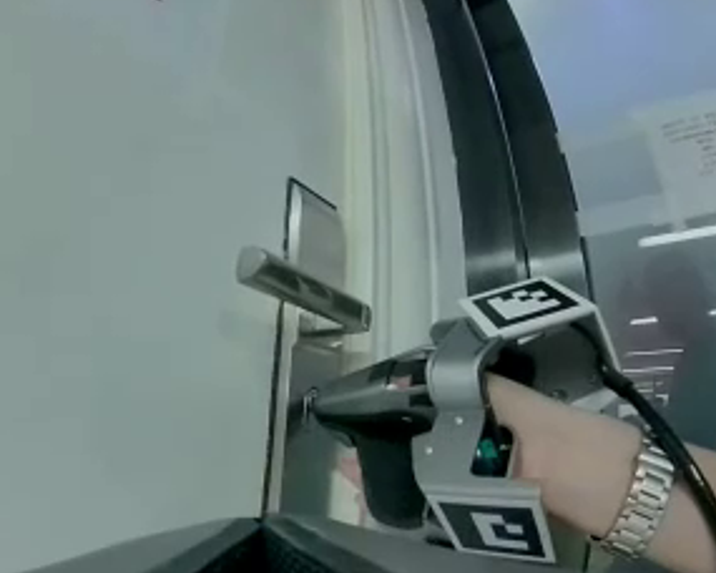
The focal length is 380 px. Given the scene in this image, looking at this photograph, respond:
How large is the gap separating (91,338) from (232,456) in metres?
0.127

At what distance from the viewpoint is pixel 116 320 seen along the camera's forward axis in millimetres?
184

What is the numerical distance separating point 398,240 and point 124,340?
29.5cm

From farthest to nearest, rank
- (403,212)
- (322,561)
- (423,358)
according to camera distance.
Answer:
(403,212) → (423,358) → (322,561)

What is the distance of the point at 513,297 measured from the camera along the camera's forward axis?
247mm

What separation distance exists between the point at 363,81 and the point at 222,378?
1.287 feet

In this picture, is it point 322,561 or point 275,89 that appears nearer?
point 322,561

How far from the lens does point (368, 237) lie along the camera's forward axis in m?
0.385

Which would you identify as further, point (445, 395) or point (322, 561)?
point (445, 395)

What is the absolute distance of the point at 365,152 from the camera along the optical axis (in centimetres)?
42.0

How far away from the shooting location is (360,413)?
0.248m

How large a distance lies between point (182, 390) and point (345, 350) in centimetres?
17.4

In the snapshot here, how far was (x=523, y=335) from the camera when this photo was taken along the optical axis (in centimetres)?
20.9

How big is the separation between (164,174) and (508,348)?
239mm

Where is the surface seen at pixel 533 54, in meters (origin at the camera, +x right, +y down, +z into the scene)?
(0.421, -0.528, 0.825)

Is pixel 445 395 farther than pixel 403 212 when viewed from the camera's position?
No

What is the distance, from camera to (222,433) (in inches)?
9.10

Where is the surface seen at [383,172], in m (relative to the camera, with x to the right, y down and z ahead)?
(0.030, -0.125, 0.422)

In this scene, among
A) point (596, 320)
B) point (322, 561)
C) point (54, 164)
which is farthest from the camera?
point (596, 320)

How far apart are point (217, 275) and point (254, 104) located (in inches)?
6.61

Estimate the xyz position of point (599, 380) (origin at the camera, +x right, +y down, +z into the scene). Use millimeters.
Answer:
(153, 54, 227)

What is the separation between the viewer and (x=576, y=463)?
0.173 metres

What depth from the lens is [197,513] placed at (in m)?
0.202
